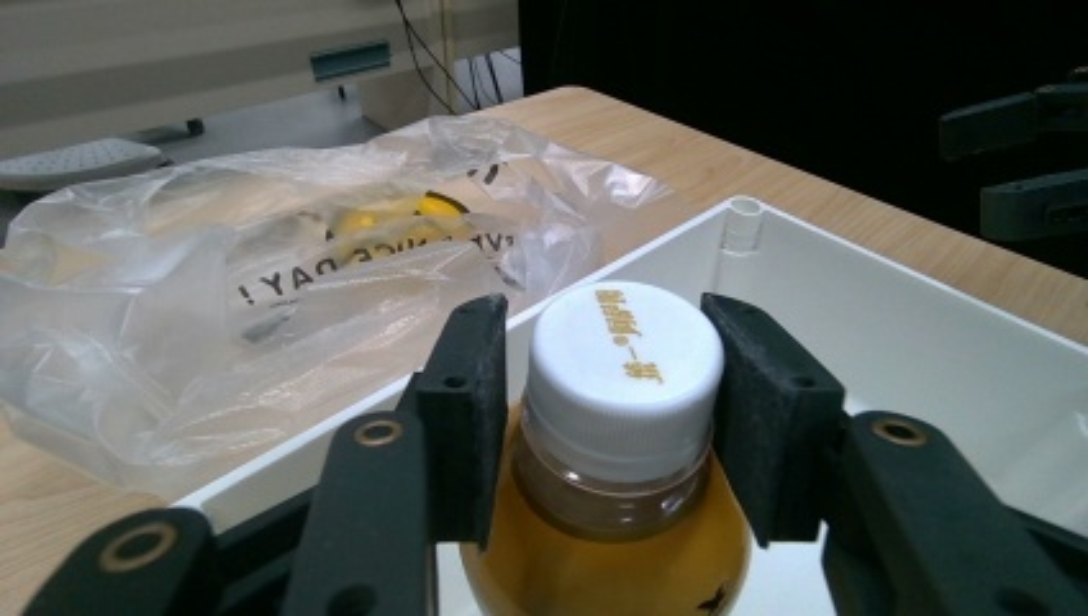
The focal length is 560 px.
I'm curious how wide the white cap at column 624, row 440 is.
about 1.0 inches

